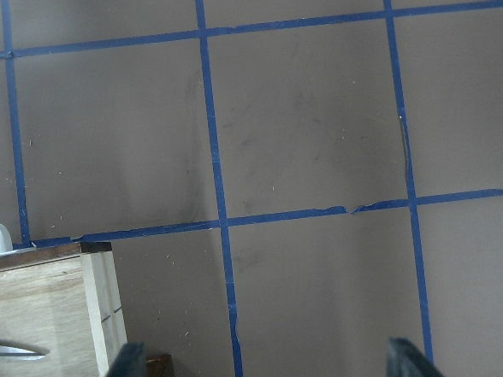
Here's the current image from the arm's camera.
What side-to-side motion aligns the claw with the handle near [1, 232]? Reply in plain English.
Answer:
About 0.209 m left, I think.
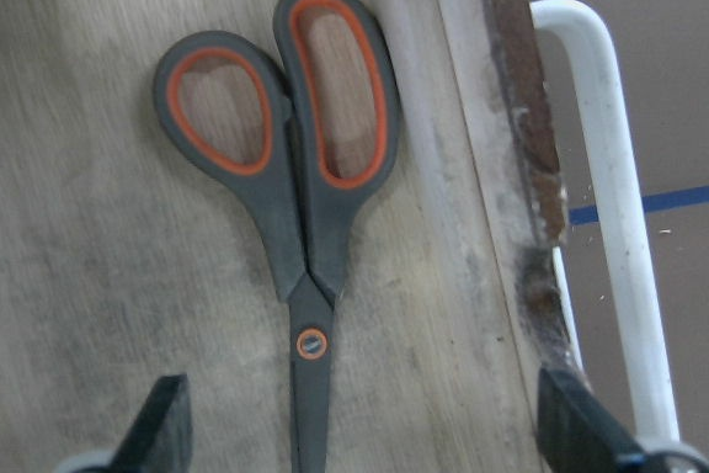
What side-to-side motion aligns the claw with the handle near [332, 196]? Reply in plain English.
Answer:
About 0.007 m left, I think.
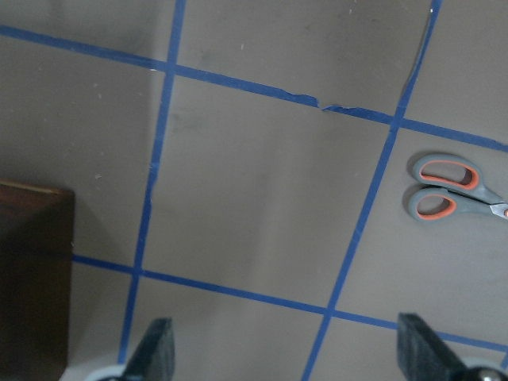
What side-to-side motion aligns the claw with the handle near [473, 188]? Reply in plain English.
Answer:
About 0.217 m right, I think.
